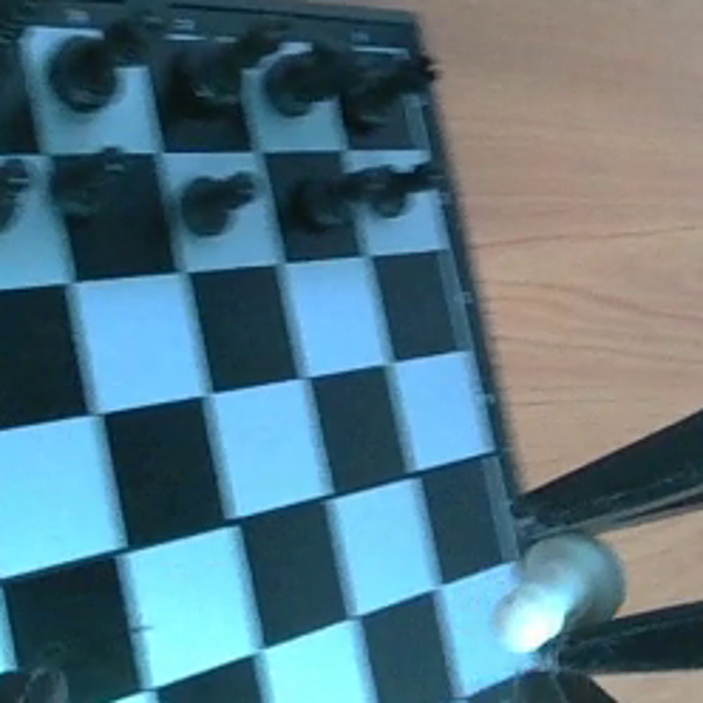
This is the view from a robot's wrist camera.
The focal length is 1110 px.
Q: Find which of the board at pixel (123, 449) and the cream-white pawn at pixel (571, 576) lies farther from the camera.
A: It would be the board.
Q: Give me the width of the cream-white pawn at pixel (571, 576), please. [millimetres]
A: roughly 13 millimetres
